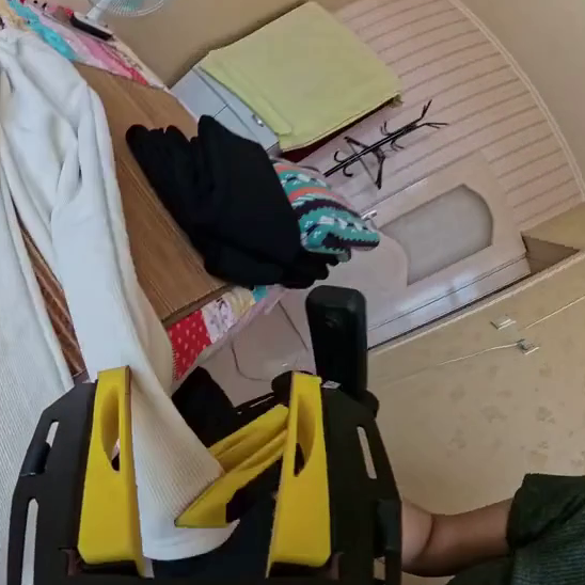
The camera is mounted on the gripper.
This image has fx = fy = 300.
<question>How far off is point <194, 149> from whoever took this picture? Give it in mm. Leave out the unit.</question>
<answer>605</answer>
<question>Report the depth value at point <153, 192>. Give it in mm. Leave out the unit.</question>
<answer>564</answer>
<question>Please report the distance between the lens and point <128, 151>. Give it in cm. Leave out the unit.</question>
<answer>57.6</answer>
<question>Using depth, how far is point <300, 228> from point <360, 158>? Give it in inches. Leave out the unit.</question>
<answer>74.1</answer>
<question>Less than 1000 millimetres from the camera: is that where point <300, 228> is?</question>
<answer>yep</answer>
